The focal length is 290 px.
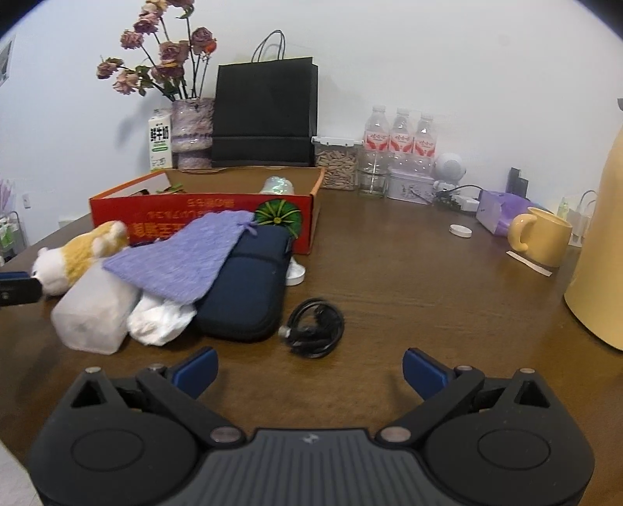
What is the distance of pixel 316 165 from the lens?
65.5cm

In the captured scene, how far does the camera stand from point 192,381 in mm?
103

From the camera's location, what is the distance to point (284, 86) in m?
0.567

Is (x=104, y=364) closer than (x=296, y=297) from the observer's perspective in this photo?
Yes

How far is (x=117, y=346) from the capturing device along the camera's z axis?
0.178 meters

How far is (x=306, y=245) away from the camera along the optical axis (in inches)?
13.14

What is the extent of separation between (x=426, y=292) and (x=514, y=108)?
28.76 inches

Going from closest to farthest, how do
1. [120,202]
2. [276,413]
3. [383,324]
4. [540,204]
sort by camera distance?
[276,413] < [383,324] < [120,202] < [540,204]

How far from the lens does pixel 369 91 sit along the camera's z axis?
0.634 metres

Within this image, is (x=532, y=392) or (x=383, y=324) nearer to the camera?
(x=532, y=392)

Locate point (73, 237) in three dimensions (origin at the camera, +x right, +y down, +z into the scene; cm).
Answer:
(-43.8, -8.0, 39.2)

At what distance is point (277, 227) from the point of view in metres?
0.293

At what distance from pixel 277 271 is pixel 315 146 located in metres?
0.497

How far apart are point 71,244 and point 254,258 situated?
0.669ft

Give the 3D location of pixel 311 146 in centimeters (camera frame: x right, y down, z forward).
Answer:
(-0.2, -31.8, 63.6)

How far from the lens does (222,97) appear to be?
599 millimetres

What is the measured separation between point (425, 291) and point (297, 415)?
19.2cm
